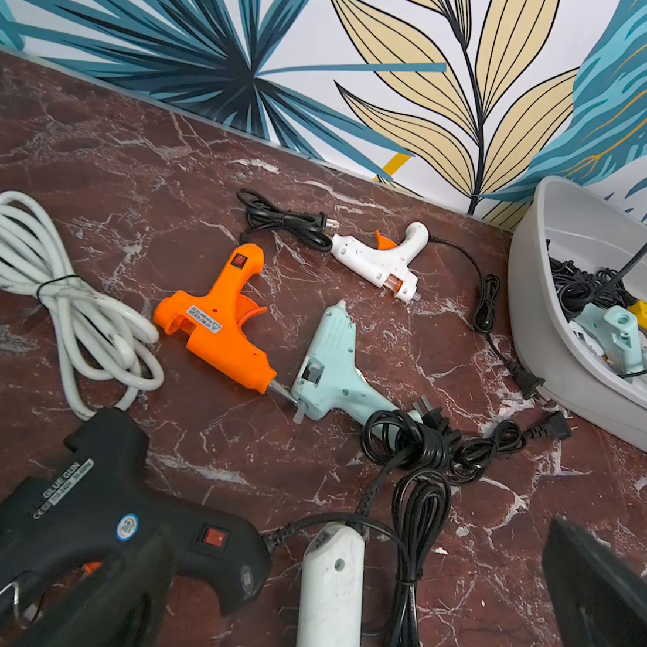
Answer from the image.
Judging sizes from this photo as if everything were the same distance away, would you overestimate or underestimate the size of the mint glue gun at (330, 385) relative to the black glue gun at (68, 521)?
underestimate

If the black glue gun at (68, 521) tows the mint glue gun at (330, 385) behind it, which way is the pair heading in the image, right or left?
left

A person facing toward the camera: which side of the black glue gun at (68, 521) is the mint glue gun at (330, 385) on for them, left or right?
left

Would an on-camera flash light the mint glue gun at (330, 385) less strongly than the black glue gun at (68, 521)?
yes

